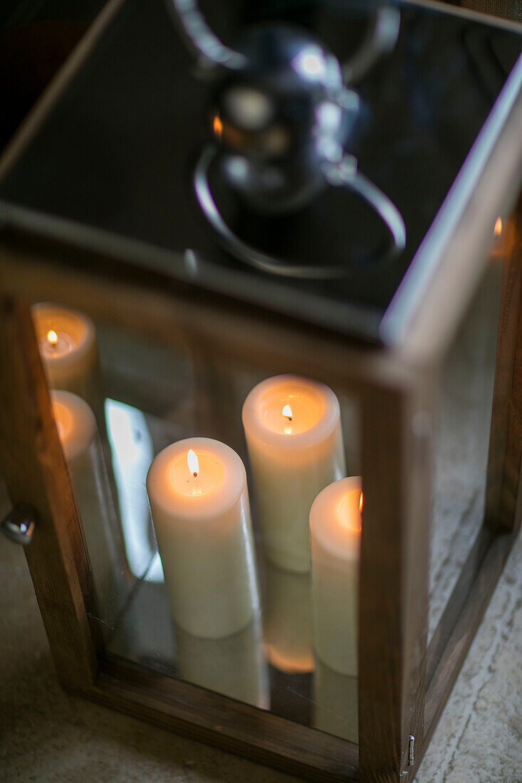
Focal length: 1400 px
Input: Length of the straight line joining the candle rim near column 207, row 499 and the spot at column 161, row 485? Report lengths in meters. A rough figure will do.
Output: 0.04 meters.
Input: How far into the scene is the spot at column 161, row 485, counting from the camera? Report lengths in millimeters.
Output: 982 millimeters.
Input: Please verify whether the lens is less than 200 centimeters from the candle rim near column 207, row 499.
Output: Yes.
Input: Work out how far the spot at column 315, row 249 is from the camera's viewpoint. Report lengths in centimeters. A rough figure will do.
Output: 77 centimeters.
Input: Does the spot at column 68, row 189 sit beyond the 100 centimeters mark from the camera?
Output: No.
